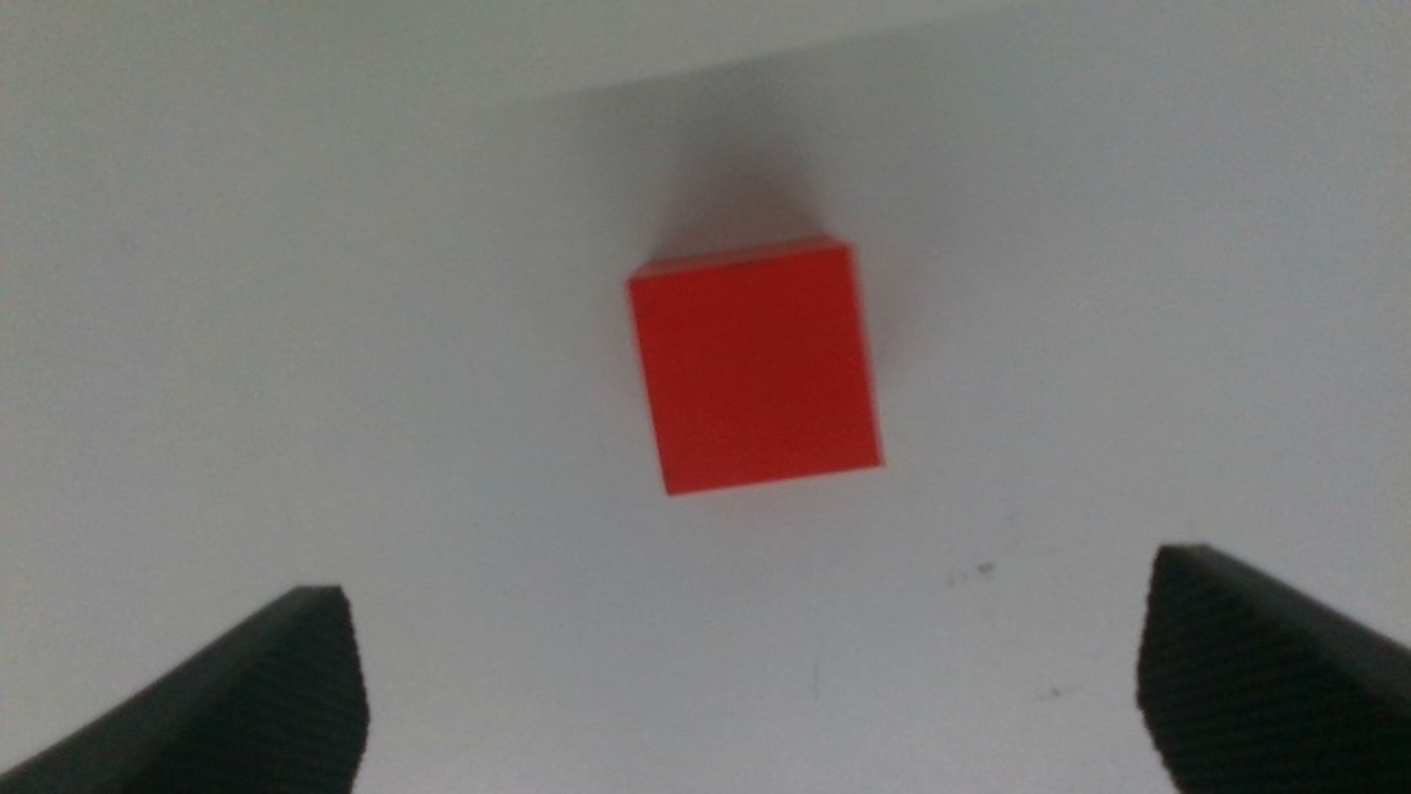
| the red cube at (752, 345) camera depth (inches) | 8.3 |
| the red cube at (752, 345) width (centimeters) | 4.7 |
